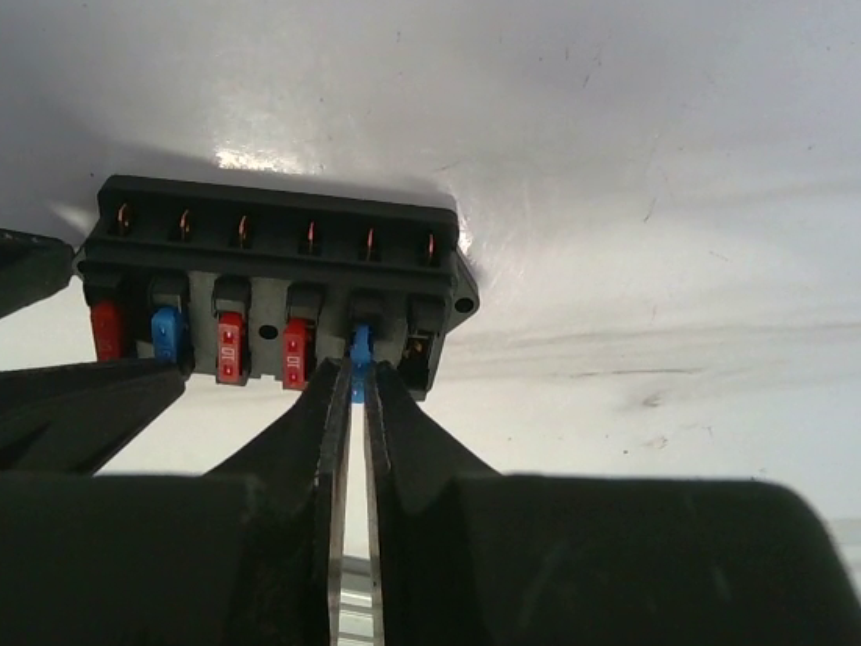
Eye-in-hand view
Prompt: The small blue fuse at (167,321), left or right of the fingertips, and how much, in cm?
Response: Left 4.2 cm

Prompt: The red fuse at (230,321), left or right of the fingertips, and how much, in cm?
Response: Left 2.8 cm

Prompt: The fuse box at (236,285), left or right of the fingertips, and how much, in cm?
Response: Left 2.6 cm

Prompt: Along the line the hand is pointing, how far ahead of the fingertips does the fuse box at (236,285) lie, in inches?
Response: 0.6 in

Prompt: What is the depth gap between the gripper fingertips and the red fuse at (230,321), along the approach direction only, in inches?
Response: 0.3 in

